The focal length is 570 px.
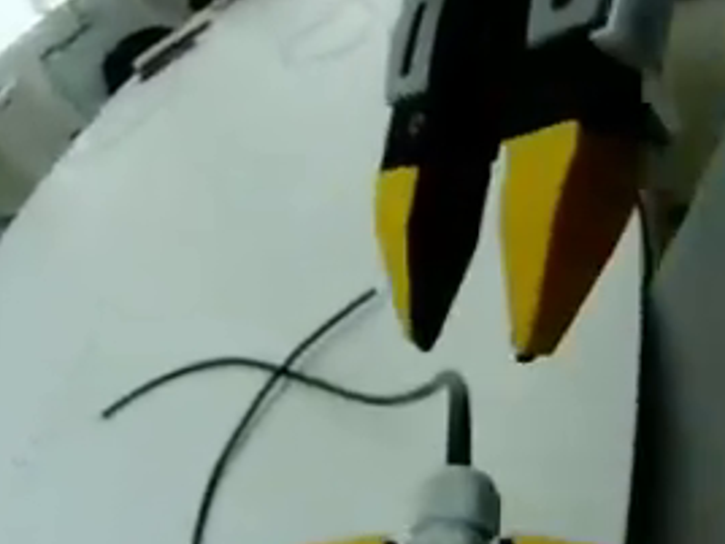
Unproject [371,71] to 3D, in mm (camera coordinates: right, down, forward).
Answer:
(8, -271, 745)

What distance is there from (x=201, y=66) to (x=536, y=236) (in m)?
1.137

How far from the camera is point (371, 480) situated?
0.366 meters

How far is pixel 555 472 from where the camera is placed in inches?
12.38

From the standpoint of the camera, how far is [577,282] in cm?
11.2

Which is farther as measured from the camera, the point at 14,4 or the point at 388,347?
the point at 14,4

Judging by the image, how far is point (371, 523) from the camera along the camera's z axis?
1.130 ft

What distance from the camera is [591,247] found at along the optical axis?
112 millimetres

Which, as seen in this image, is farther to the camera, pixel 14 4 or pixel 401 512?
pixel 14 4

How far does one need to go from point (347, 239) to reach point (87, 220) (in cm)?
53.3

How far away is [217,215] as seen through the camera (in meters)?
0.665

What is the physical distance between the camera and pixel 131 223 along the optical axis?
0.763 metres

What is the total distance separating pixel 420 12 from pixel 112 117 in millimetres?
1183

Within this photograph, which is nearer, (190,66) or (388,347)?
(388,347)

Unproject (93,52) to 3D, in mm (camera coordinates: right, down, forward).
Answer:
(-800, -628, 1451)

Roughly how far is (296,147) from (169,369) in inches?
12.30

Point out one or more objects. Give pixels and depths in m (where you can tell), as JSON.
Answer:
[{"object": "gland", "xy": [450, 529], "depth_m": 0.109}, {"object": "cable", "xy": [455, 423]}]

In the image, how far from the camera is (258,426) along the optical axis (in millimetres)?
437
